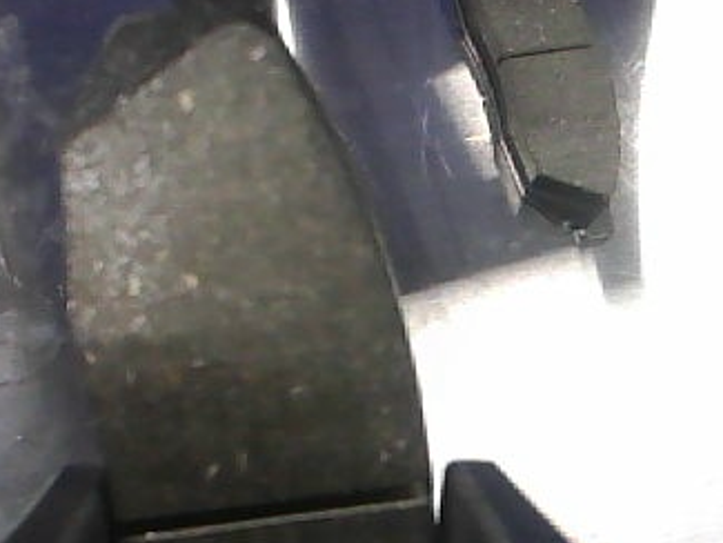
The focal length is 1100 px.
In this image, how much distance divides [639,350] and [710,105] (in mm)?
94

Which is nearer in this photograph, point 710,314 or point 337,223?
point 337,223

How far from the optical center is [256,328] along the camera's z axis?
11.3 centimetres

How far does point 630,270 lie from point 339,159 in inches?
9.24

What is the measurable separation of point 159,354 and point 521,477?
0.677ft

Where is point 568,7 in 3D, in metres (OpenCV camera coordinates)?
(0.067, -0.086, 0.368)

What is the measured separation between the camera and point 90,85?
0.116 m

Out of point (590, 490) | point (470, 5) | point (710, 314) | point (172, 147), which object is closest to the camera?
point (172, 147)

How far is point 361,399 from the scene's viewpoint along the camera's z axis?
4.55 inches

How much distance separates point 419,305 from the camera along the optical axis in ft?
1.052

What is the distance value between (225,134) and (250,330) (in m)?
0.020

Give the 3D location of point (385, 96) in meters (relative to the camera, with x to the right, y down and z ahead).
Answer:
(0.008, -0.056, 0.352)

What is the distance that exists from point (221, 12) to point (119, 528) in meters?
0.055

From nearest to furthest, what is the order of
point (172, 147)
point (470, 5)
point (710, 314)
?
point (172, 147)
point (710, 314)
point (470, 5)

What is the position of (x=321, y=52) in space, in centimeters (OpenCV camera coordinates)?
(-1.3, -7.1, 35.6)

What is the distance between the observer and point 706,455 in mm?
314

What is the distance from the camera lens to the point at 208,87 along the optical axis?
113 millimetres

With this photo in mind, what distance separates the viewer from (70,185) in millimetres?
111

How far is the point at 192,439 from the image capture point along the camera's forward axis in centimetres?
11.3

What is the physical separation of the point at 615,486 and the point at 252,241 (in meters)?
0.217

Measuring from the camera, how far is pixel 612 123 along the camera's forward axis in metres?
0.349

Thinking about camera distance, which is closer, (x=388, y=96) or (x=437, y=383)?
(x=437, y=383)

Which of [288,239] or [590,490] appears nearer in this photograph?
[288,239]
